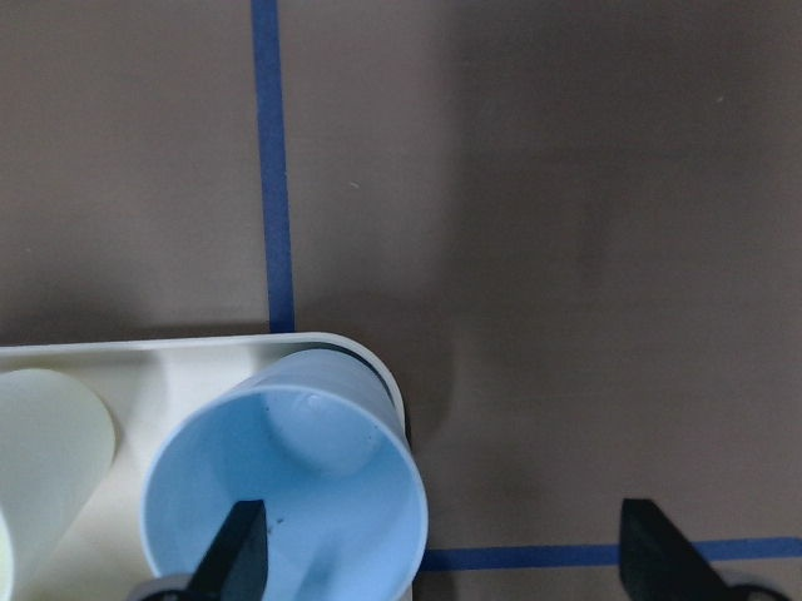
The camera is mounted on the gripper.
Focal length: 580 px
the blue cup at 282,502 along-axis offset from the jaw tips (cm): 5.3
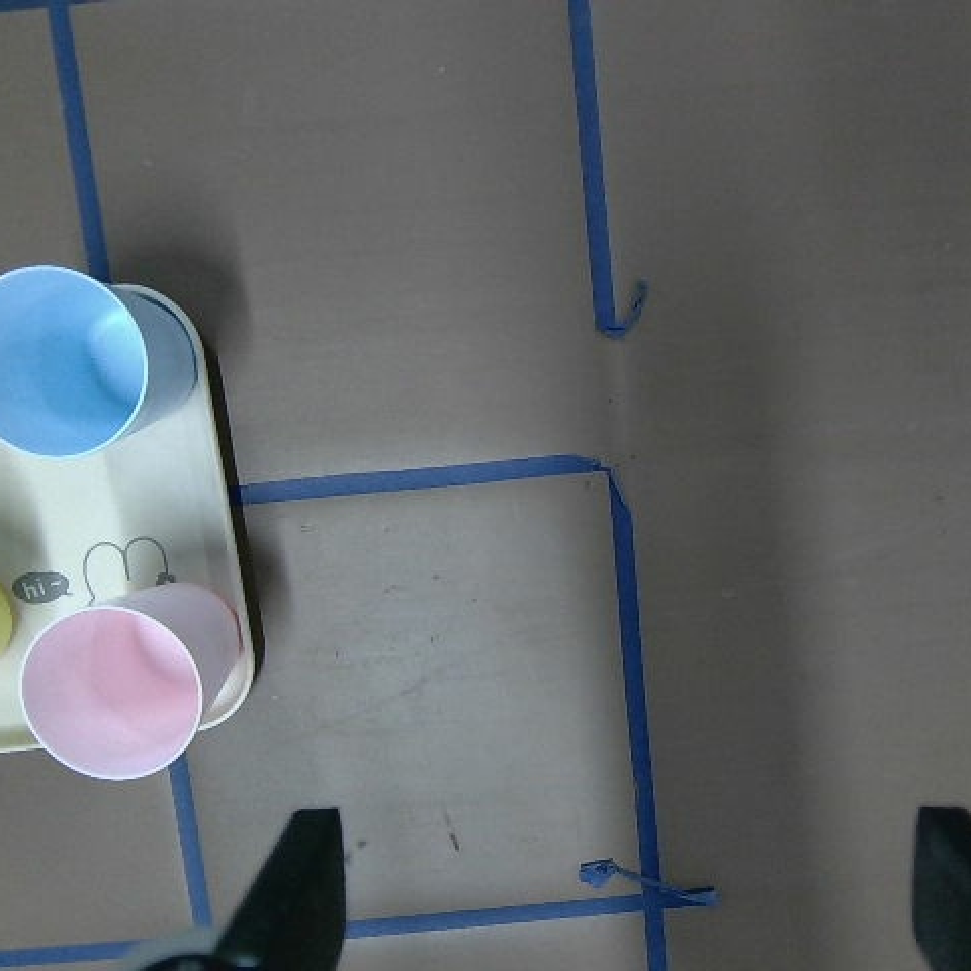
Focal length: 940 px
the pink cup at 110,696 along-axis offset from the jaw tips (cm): 26.5
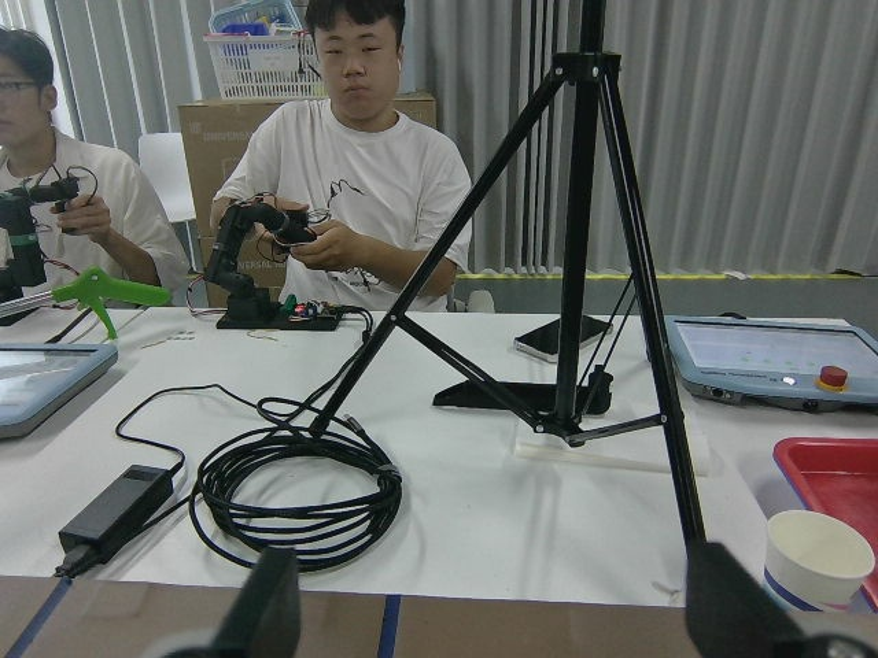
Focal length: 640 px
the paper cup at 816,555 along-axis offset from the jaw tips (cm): 29.0
